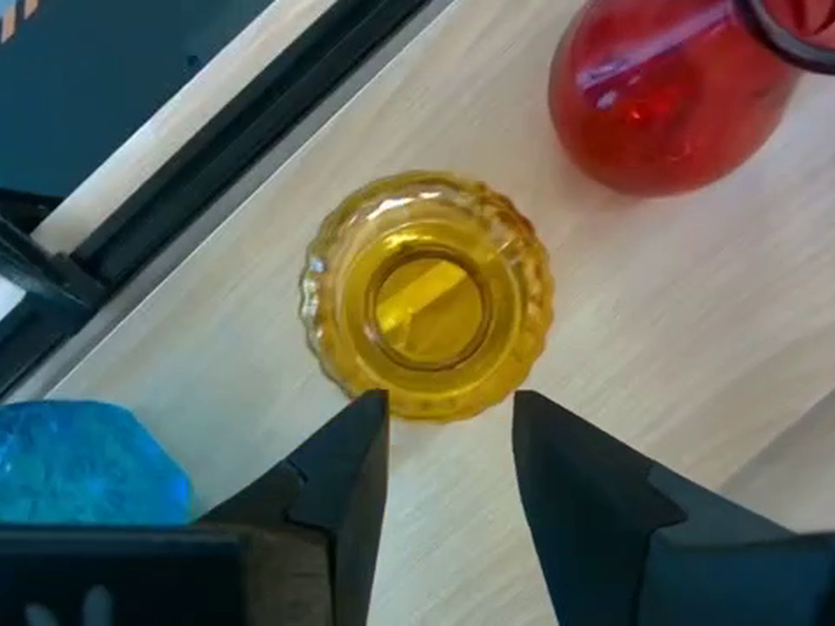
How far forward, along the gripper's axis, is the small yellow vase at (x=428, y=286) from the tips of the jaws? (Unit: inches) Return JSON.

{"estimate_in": 0.9}

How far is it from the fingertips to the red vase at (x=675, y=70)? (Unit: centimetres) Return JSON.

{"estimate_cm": 10.4}

